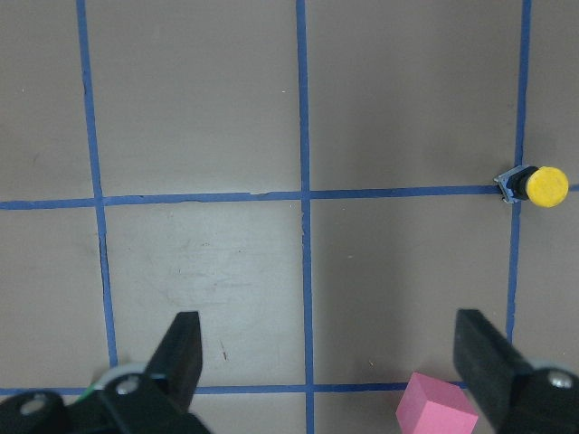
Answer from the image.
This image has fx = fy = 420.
Of the surface at [125, 251] and the button at [533, 185], the one in front from the camera's view is the button at [533, 185].
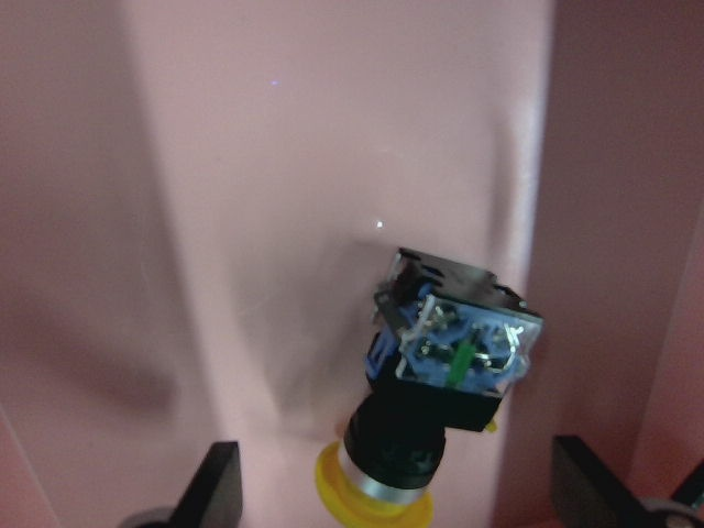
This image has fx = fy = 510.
Of the surface at [66, 41] and the button at [451, 369], the one in front from the camera's view is the surface at [66, 41].
